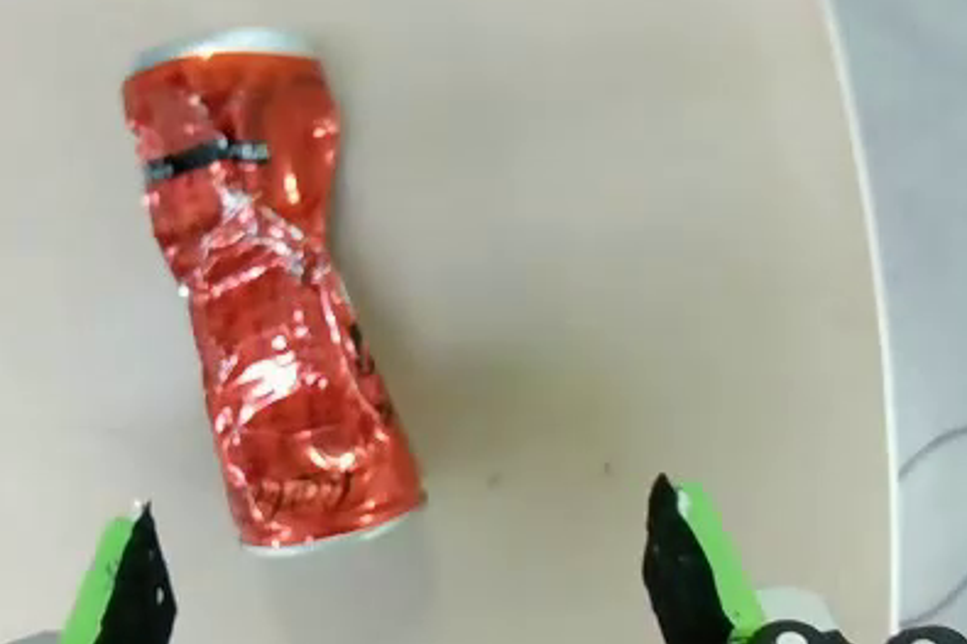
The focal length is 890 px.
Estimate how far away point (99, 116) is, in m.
0.248
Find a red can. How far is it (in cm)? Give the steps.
Pixel: (231, 113)
Endpoints: (213, 35), (327, 539)
Apparent size = √((327 − 213)² + (539 − 35)²) = 517 px
Real size ≈ 12.3 cm
Distance = focal length × real size / apparent size = 890 × 12.3 / 517 = 21.2 cm
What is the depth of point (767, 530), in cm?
25.1
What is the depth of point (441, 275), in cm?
24.8
